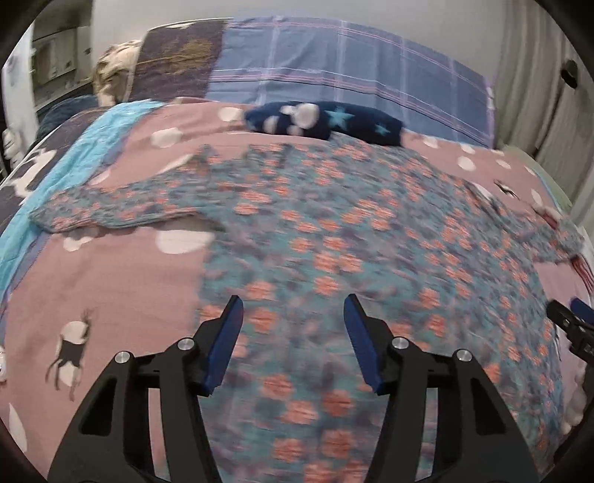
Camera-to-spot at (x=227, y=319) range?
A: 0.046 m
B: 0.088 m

B

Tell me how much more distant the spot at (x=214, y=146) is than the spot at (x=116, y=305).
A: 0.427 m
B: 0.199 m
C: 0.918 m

B

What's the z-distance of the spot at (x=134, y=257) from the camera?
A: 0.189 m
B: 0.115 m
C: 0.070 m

A

